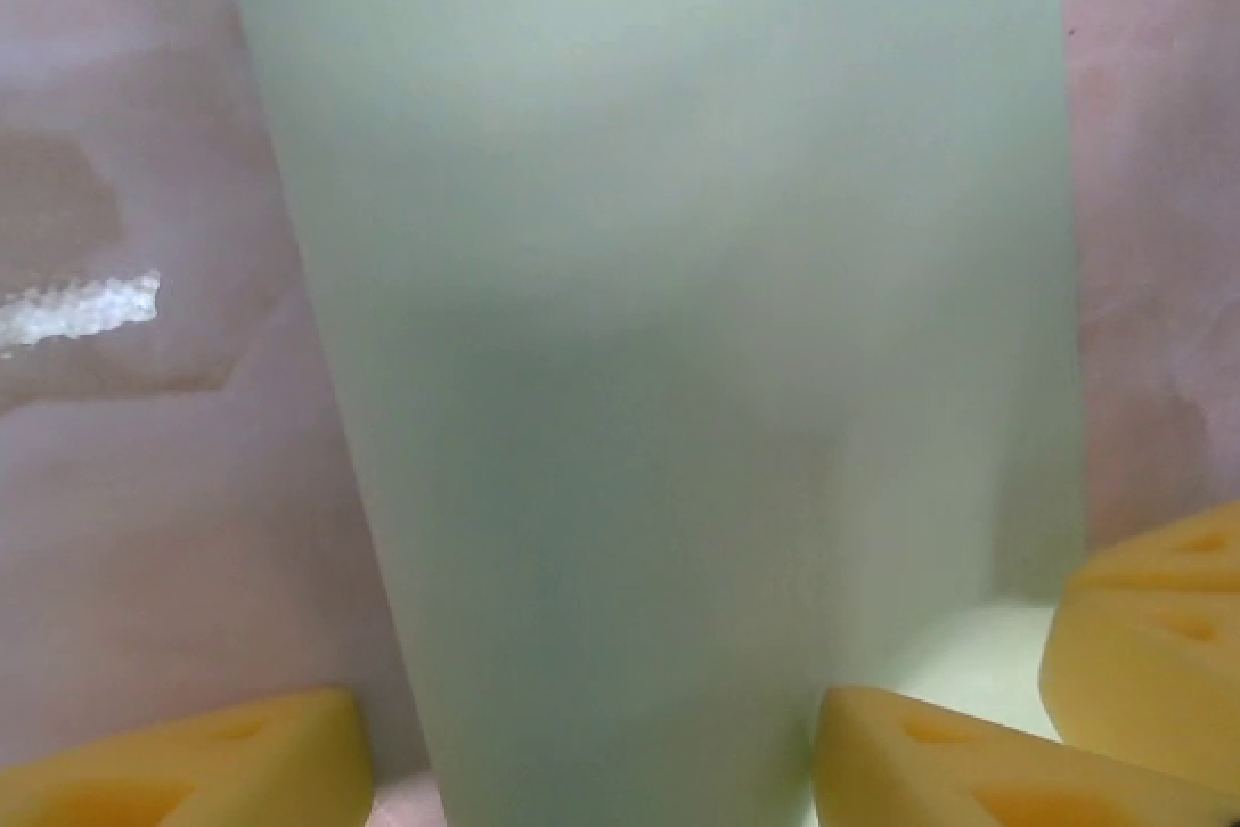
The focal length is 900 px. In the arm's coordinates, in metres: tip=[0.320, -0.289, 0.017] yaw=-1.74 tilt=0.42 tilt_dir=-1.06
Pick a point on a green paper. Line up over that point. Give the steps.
Green paper: pixel (673, 137)
Spot straight below the gripper: (573, 708)
Offset right in the picture ≈ 0.010 m
Offset up in the picture ≈ 0.060 m
Picture right, in the arm's axes = (cos(yaw), sin(yaw)) = (cos(-1.74), sin(-1.74)) = (-0.168, -0.986)
Picture up, in the arm's axes = (-sin(yaw), cos(yaw)) = (0.986, -0.168)
Move = offset right × picture right + offset up × picture up = 0.010 × (-0.168, -0.986) + 0.060 × (0.986, -0.168) = (0.057, -0.020) m
New position = tip + move = (0.320, -0.289) + (0.057, -0.020) = (0.377, -0.309) m
Distance to move = √(0.057² + (-0.020)²) = 0.060 m
Lined up before moving (within 0.02 m)? 0.060 ≥ 0.02, so no
